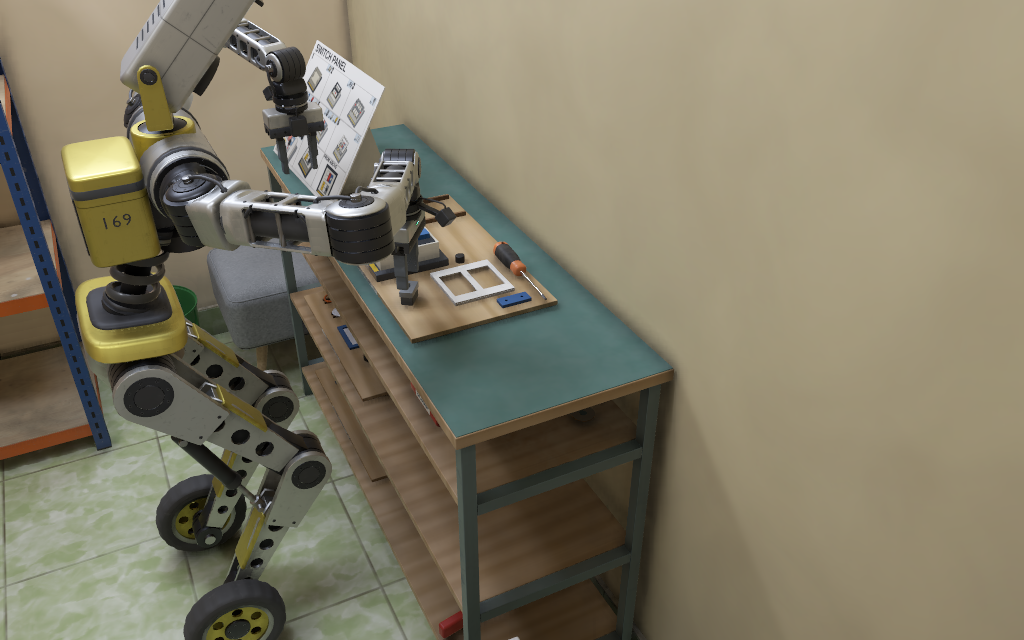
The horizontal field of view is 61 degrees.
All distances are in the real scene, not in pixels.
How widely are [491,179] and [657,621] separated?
3.306ft

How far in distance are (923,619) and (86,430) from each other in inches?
85.28

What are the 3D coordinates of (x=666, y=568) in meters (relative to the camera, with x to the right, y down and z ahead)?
(0.295, 0.475, 1.672)

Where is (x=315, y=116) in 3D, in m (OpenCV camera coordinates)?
(-0.396, -0.410, 1.760)

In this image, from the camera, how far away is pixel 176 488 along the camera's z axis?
2071 mm

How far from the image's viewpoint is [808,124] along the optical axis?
1059 mm

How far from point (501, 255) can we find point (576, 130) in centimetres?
29.4

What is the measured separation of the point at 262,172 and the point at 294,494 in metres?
1.335

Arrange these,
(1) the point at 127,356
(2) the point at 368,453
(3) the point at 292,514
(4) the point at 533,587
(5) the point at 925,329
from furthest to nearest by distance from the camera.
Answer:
(2) the point at 368,453
(3) the point at 292,514
(4) the point at 533,587
(1) the point at 127,356
(5) the point at 925,329

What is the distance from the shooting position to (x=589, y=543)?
5.599ft

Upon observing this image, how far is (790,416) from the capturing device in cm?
122.6

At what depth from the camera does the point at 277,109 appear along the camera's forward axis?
173.3 centimetres

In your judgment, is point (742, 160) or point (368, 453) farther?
point (368, 453)

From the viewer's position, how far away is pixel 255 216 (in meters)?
1.264

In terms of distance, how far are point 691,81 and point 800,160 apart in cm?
23.4

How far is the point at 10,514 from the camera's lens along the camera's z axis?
2273mm

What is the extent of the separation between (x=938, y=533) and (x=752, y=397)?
1.085 ft

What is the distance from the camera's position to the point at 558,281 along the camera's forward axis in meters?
1.704

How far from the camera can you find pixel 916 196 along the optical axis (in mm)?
943

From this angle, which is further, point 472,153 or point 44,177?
point 44,177

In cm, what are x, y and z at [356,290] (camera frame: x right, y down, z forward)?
(-29.8, -5.7, 167.8)

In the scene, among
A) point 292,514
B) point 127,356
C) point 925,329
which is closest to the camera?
point 925,329

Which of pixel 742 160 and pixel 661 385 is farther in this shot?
pixel 661 385
